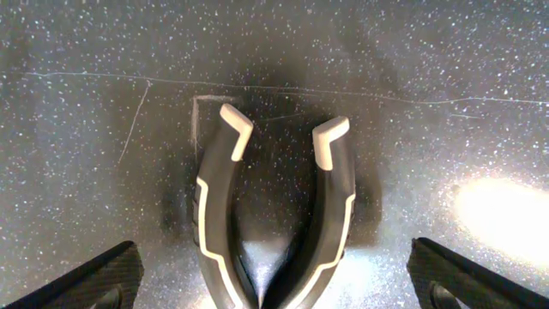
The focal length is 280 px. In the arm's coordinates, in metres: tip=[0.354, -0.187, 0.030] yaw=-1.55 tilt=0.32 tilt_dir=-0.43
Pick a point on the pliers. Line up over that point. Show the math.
Pliers: pixel (218, 202)
Where the gripper would land: (266, 234)
Gap right in the picture ≈ -0.018 m
Gap up in the picture ≈ 0.019 m
Picture right, in the arm's axes = (cos(yaw), sin(yaw)) = (cos(-1.55), sin(-1.55)) = (0.021, -1.000)
Picture up, in the arm's axes = (-sin(yaw), cos(yaw)) = (1.000, 0.021)
Move = gap right × picture right + gap up × picture up = -0.018 × (0.021, -1.000) + 0.019 × (1.000, 0.021) = (0.019, 0.018) m
New position = tip + move = (0.354, -0.187) + (0.019, 0.018) = (0.373, -0.169) m
Length of the move = √(0.019² + 0.018²) = 0.026 m
Lined up already (within 0.02 m)? 0.026 ≥ 0.02, so no
